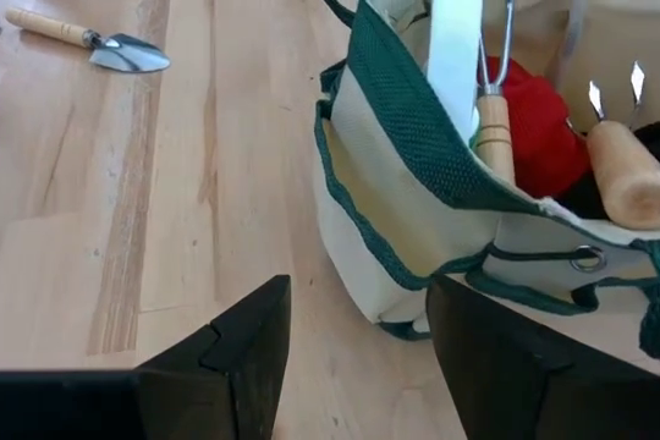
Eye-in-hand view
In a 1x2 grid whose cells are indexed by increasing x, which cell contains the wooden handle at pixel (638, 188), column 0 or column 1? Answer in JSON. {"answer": "column 1"}
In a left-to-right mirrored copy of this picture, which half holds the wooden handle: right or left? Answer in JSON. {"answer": "left"}
